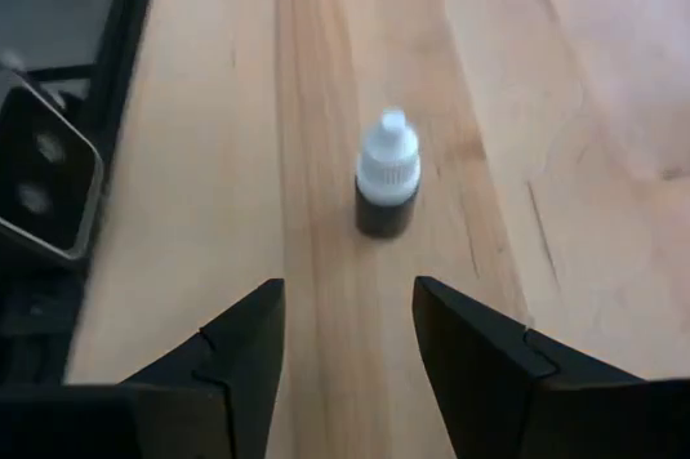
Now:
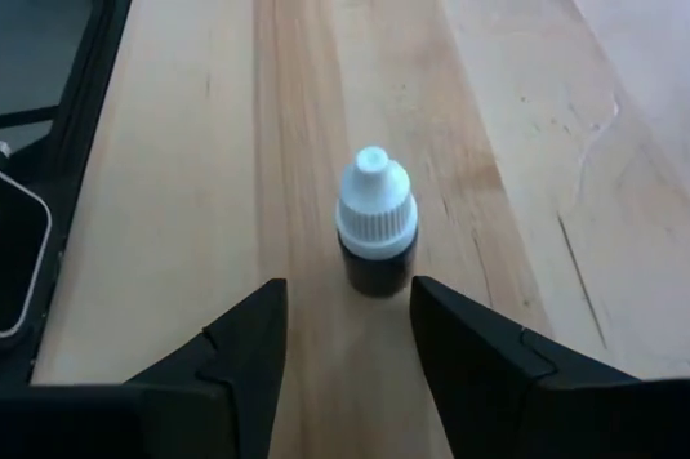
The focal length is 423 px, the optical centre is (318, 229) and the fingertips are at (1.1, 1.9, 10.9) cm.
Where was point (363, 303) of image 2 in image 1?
[370, 246]
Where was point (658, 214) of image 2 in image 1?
[607, 186]
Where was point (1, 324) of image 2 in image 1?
[64, 244]
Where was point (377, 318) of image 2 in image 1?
[382, 259]
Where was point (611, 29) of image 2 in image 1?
[585, 31]
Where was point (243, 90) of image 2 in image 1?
[265, 66]
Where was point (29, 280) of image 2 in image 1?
[82, 212]
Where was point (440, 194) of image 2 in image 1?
[434, 160]
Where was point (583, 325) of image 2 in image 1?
[542, 270]
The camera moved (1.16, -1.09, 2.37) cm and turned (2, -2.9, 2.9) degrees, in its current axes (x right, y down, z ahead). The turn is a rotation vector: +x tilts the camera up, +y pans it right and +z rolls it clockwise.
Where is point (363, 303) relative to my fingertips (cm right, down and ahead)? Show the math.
In image 1: (370, 246)
Lens distortion: small
With the camera's turn undone = (370, 246) rotated by (-2, 2.9, -2.9) degrees = (393, 258)
Shift in y = 258 - 303 = -45 px
Pixels from centre = 258 - 229 = 29 px
Depth = (focal length × move down - pixels from centre × move ahead) / shift = (423 × (-1.09) - 29 × 2.37) / (-45) = (-461.07 - 68.73) / (-45) = -529.8 / (-45) = 11.8 cm
Right of the camera = (x - centre x) × depth / focal length = (363 - 318) × 11.8 / 423 = 1.3 cm
Down from the camera = (y - centre y) × depth / focal length = (303 - 229) × 11.8 / 423 = 2.1 cm
From the fingertips = (right, down, depth) - fingertips = (1.3, 2.1, 11.8) - (1.1, 1.9, 10.9) = (0.2, 0.2, 0.9) cm
Would the fingertips close on that exact spot? maybe
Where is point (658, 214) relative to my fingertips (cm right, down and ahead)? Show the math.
In image 1: (607, 186)
Lens distortion: small
With the camera's turn undone = (607, 186) rotated by (-2, 2.9, -2.9) degrees = (636, 184)
Shift in y = 184 - 214 = -30 px
Pixels from centre = 184 - 229 = -45 px
Depth = (focal length × move down - pixels from centre × move ahead) / shift = (423 × (-1.09) - (-45) × 2.37) / (-30) = (-461.07 - (-106.65)) / (-30) = -354.42 / (-30) = 11.8 cm
Right of the camera = (x - centre x) × depth / focal length = (658 - 318) × 11.8 / 423 = 9.5 cm
Down from the camera = (y - centre y) × depth / focal length = (214 - 229) × 11.8 / 423 = -0.4 cm
From the fingertips = (right, down, depth) - fingertips = (9.5, -0.4, 11.8) - (1.1, 1.9, 10.9) = (8.4, -2.3, 0.9) cm
Would the fingertips close on that exact spot? no
